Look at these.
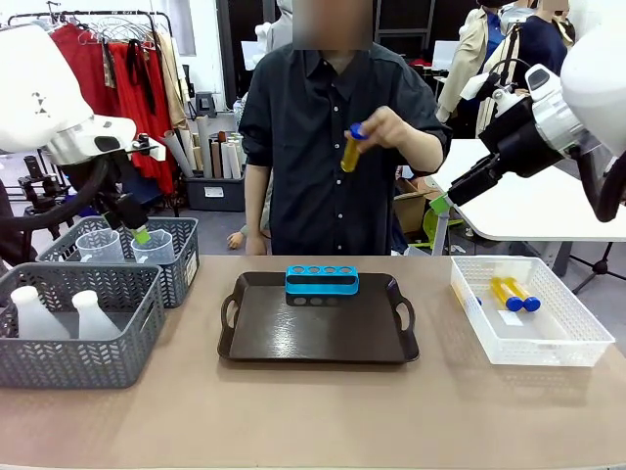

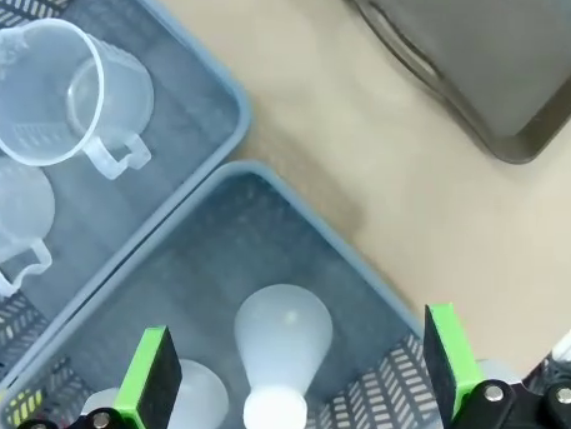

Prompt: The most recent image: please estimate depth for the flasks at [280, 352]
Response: 30.3 centimeters

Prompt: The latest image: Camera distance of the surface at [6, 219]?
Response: 30.0 centimeters

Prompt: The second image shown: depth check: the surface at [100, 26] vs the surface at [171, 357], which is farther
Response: the surface at [100, 26]

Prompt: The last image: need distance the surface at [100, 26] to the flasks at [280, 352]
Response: 30.7 centimeters

